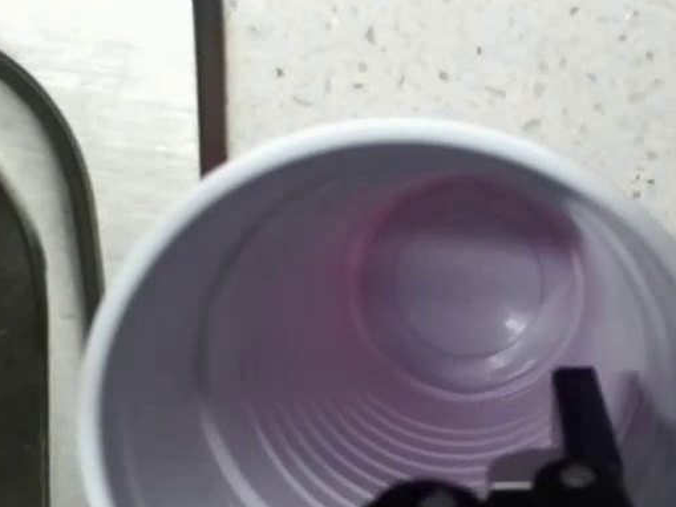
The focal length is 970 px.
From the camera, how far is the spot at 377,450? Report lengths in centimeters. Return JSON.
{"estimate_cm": 21.1}
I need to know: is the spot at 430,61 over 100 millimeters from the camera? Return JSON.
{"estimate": true}
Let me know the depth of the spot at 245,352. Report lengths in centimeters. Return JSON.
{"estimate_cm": 18.6}
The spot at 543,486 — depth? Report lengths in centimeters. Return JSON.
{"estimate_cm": 12.0}
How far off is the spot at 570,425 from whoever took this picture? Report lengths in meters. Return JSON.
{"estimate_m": 0.139}
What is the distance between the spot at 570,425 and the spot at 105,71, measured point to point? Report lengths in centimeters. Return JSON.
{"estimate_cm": 16.1}
